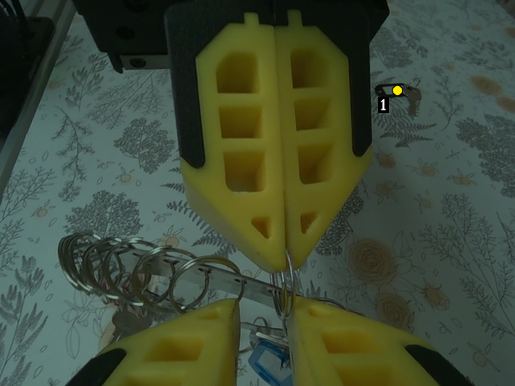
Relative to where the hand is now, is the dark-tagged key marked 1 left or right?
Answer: right
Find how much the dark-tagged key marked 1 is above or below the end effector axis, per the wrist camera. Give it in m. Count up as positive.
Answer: +0.022
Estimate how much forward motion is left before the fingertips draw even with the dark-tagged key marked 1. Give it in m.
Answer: 0.340
